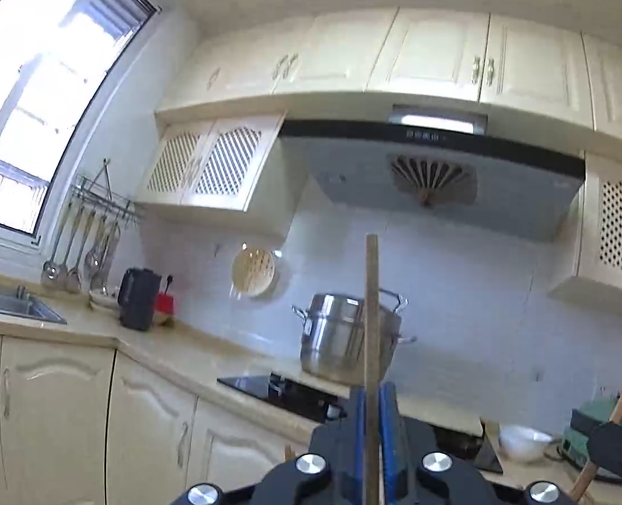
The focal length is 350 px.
Distance of point (576,366) from the lens?
Depth: 0.94 m.

How far does point (342,120) lie from the point of view of this shot?
I'd estimate 1.03 m.

Where along the depth axis is point (353,269), counting from the camera?
It's about 1.37 m away.

